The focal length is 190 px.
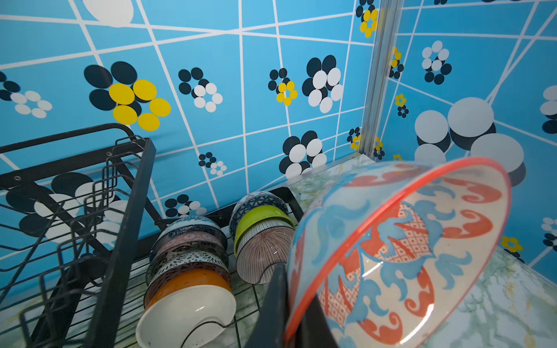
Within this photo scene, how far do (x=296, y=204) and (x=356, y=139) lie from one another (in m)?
0.356

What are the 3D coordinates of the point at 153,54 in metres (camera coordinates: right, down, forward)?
(-0.220, -0.169, 0.320)

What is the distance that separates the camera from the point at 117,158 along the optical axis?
0.264m

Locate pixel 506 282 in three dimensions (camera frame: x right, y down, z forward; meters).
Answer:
(0.365, 0.186, 0.325)

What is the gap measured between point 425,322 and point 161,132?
1.461ft

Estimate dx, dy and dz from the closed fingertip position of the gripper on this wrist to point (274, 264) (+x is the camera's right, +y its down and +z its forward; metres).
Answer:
(-0.024, 0.121, 0.260)

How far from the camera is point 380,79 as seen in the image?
1.718 feet

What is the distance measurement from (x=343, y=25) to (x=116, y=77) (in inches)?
17.75

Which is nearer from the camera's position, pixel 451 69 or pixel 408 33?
pixel 451 69

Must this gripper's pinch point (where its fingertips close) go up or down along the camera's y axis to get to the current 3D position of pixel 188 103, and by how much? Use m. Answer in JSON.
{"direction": "up", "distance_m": 0.160}

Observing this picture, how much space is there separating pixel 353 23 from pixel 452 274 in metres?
0.495

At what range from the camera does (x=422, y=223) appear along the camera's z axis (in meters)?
0.123

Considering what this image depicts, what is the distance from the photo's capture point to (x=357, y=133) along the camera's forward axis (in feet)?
2.085

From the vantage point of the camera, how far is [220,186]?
19.53 inches

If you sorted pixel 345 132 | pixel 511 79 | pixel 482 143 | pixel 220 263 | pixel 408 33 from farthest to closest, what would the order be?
pixel 345 132, pixel 408 33, pixel 482 143, pixel 511 79, pixel 220 263

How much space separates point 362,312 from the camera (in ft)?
0.412

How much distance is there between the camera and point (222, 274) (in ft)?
0.927

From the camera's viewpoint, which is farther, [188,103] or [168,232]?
[188,103]

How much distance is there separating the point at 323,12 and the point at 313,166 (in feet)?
1.212

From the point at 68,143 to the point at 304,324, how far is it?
46.2cm

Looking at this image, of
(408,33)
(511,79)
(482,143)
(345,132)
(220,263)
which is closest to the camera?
(220,263)

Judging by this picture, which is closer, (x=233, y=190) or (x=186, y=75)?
(x=186, y=75)

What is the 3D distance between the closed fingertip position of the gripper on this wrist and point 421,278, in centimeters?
9.3

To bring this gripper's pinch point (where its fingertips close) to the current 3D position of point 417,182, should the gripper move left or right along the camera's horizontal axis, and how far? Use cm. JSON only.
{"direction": "right", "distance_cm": 4.2}

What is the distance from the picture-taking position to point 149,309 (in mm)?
232

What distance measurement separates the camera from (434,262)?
12.4cm

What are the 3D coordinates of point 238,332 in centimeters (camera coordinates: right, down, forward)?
(-7.6, 24.1, 29.8)
